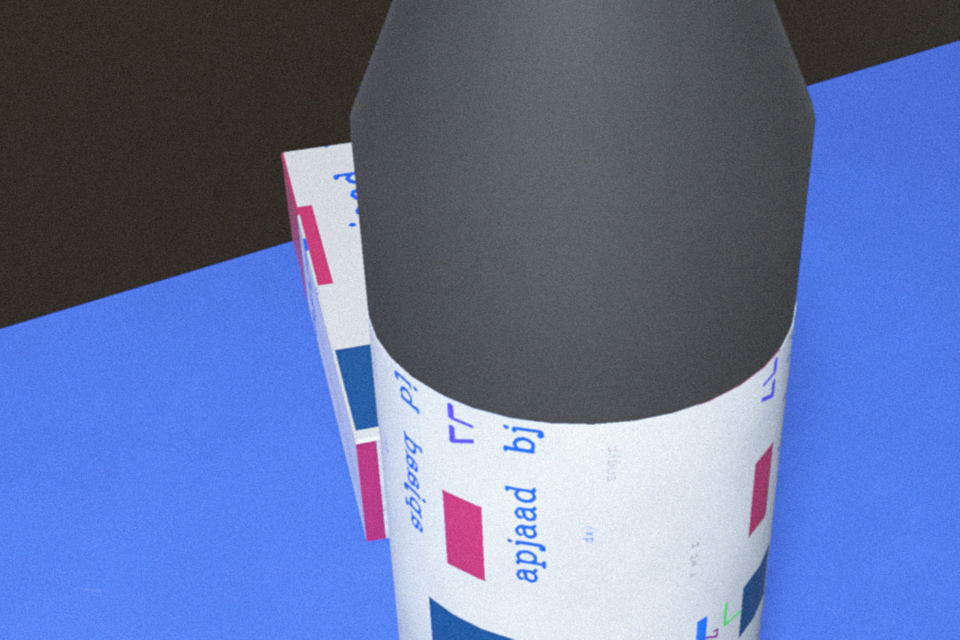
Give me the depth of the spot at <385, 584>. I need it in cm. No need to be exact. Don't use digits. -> forty-one centimetres
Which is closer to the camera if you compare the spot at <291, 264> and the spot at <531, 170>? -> the spot at <531, 170>
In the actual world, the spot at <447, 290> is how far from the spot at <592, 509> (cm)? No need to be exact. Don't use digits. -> five centimetres
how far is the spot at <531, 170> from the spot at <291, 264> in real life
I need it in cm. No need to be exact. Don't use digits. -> thirty-four centimetres
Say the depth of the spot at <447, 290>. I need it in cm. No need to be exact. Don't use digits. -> twenty-three centimetres
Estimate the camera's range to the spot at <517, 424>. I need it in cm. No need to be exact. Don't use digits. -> twenty-four centimetres
